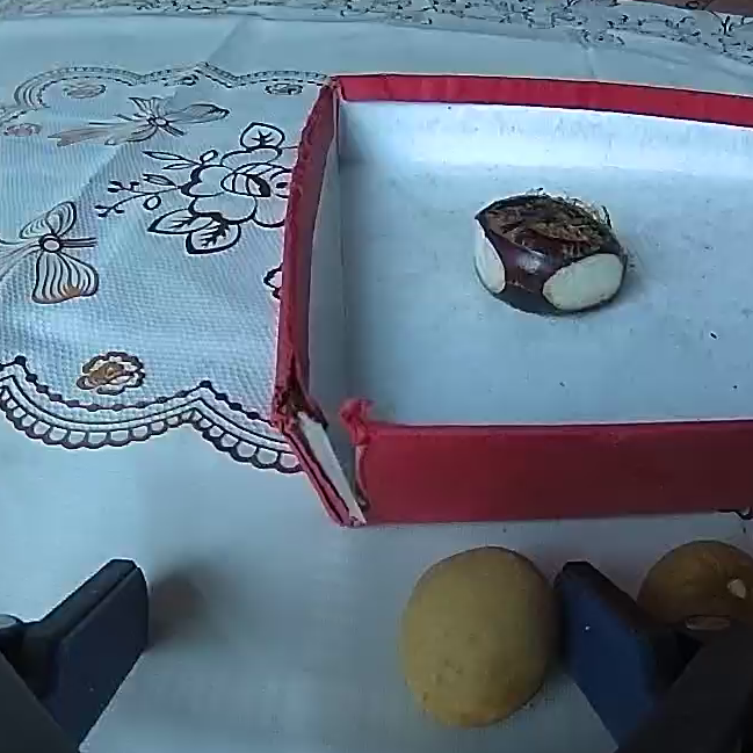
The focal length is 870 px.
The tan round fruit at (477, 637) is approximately 2.7 cm in width.
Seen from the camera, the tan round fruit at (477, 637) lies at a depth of 13.6 cm.
